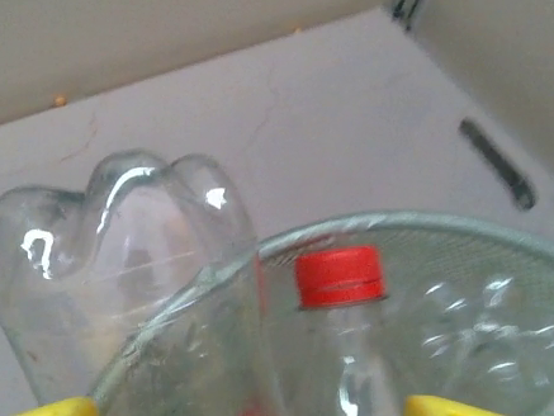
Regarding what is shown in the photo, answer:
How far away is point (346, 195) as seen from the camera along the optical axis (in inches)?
21.68

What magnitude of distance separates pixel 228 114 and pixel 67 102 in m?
0.181

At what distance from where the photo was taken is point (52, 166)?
0.488 m

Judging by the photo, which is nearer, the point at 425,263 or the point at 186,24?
the point at 425,263

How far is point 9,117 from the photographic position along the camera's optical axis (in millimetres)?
524

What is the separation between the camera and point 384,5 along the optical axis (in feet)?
2.567

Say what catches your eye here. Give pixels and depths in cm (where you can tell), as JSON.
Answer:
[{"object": "clear ridged-base bottle", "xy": [133, 251]}, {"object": "pale table", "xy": [342, 124], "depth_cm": 60.6}]

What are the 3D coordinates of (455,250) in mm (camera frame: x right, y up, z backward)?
(74, -18, -211)

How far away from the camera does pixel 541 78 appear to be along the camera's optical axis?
67.9 centimetres

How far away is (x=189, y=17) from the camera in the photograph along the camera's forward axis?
1.881 ft

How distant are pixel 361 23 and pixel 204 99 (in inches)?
10.93

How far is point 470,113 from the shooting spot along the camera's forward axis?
669 millimetres

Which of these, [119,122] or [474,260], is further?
[119,122]

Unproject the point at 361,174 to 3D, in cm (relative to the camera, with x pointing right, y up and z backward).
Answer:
(9.5, 3.7, -57.2)

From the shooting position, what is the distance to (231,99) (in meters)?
0.590

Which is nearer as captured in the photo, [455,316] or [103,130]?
[455,316]

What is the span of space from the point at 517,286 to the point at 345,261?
0.092 m

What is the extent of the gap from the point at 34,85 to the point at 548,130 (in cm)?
64.4
